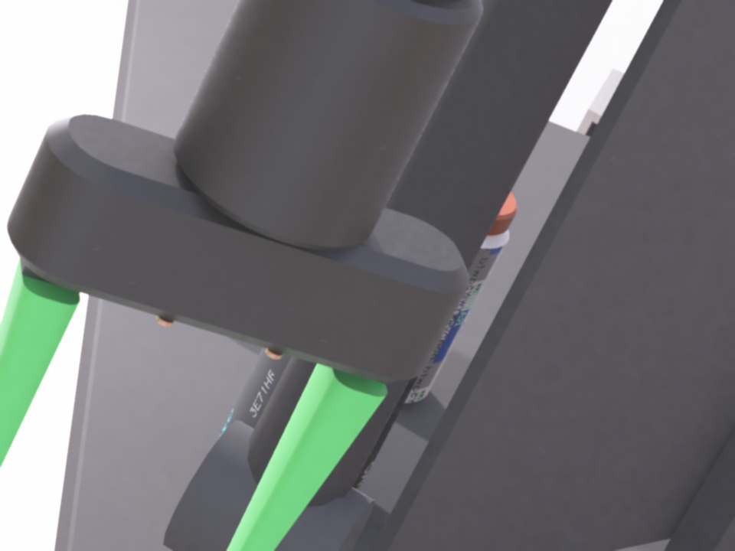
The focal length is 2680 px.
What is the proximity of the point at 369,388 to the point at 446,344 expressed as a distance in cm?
79.5

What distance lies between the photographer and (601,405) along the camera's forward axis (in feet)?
4.17

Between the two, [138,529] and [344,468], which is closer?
[344,468]

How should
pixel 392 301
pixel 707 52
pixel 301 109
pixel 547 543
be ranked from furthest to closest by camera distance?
pixel 547 543, pixel 707 52, pixel 392 301, pixel 301 109

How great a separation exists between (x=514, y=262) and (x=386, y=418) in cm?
71.0

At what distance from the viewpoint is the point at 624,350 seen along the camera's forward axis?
125.1 centimetres

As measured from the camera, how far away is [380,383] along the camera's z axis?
79.4 centimetres

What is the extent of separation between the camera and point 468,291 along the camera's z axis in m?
1.56

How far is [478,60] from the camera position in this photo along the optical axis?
107.6 cm

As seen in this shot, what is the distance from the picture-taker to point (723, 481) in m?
1.39

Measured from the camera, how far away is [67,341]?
3318mm

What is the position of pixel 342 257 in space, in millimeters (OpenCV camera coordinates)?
(-7, -5, 752)

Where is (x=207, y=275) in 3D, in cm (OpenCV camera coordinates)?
(-4.5, 0.0, 74.7)

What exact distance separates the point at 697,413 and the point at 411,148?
0.63m

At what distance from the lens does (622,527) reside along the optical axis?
1.37 metres

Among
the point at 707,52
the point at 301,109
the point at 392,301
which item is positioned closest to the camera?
the point at 301,109

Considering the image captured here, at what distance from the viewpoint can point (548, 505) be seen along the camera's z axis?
4.260 feet

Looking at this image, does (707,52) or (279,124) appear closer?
(279,124)

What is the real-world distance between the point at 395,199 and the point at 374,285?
346 millimetres

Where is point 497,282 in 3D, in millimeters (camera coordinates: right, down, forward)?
(87, 5, 1803)

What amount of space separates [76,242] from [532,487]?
57.5cm

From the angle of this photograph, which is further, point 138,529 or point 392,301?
point 138,529

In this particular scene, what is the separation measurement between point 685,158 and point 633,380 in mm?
142
